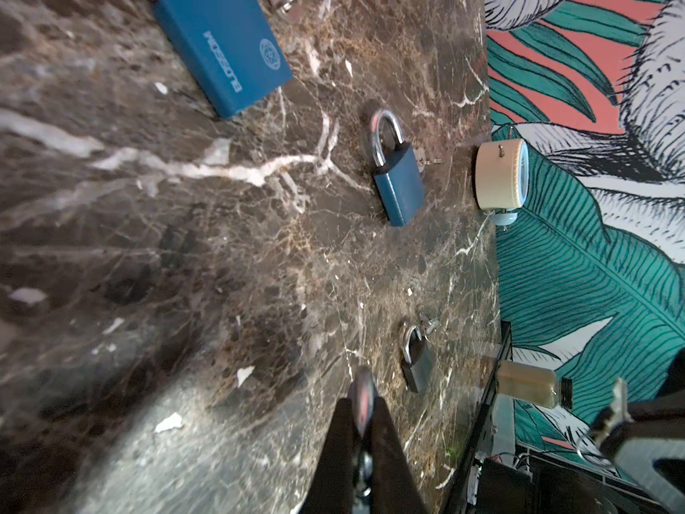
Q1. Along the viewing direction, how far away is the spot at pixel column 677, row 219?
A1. Around 15.1 inches.

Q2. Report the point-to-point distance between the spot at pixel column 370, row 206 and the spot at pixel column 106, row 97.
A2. Around 5.3 inches.

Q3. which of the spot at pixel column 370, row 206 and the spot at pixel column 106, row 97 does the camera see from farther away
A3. The spot at pixel column 370, row 206.

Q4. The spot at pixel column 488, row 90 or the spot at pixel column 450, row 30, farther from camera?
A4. The spot at pixel column 488, row 90.

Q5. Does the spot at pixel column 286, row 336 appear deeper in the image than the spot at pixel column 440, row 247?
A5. No.

